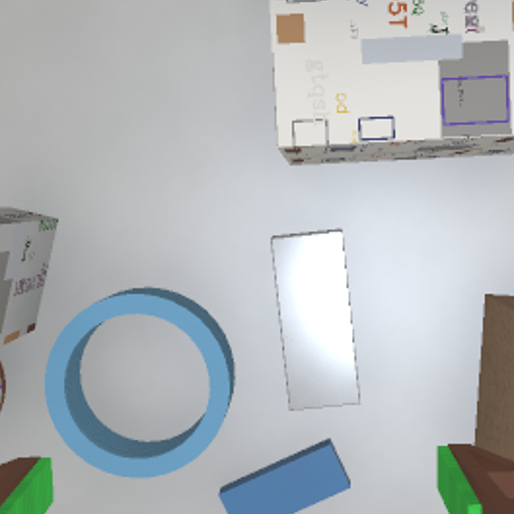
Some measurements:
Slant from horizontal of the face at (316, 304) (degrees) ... 0 deg
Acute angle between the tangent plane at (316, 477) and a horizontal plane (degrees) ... 0 deg
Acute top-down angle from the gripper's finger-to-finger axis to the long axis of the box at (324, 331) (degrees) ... 85 deg
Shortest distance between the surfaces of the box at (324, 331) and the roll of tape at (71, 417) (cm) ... 3 cm
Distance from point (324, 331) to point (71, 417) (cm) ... 14 cm
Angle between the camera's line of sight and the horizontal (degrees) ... 83 deg
